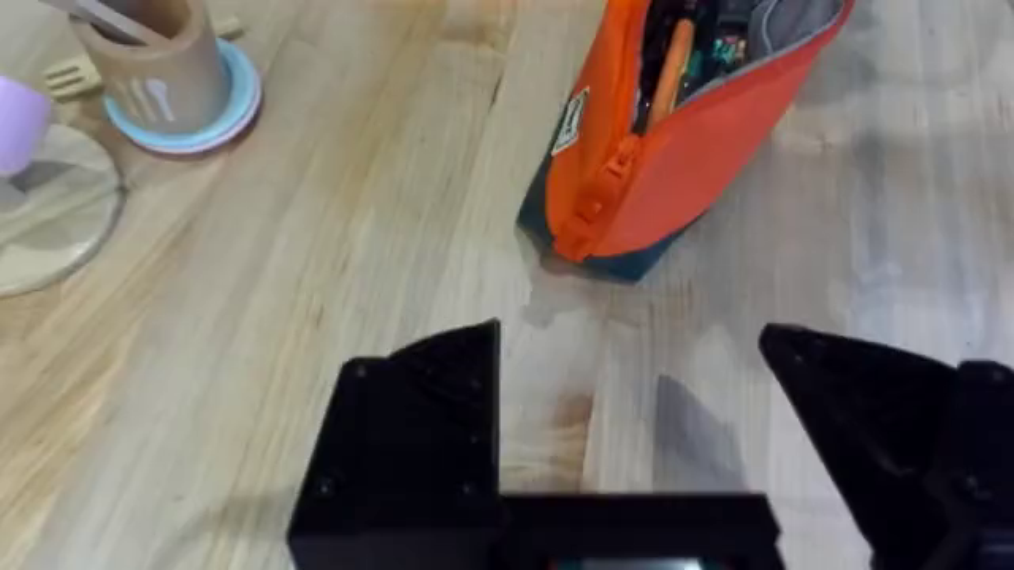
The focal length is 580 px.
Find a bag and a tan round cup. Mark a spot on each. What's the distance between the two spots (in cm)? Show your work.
Bag: at (625, 184), depth ≈ 25.1 cm
Tan round cup: at (167, 81), depth ≈ 28.2 cm
Offset across the image ≈ 22.4 cm
Depth offset = 28.2 − 25.1 = 3.1 cm
Straight-line distance = √(offset across the image² + depth offset²) = √(22.4² + 3.1²) = 22.6 cm
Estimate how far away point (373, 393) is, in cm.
12.9
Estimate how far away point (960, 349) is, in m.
0.320
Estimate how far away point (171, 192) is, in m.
0.315
